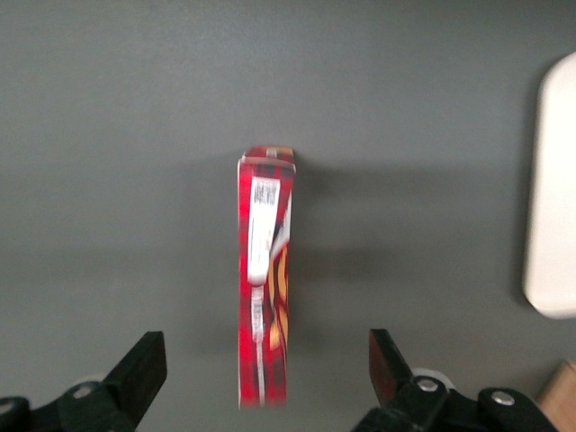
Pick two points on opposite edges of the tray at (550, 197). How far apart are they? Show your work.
True size ≈ 26.0 cm
Opposite edges: (550, 71), (550, 317)
Apparent size = 317 - 71 = 246 px
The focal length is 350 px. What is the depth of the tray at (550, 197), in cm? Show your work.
Distance from the camera = focal length × true size / apparent size = 350 × 26.0 / 246 = 37.0 cm
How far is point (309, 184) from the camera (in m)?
0.347
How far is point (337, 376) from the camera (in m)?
0.414
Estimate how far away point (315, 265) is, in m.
0.373
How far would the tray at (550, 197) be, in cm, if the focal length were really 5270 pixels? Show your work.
Distance from the camera = focal length × true size / apparent size = 5270 × 26.0 / 246 = 557.0 cm
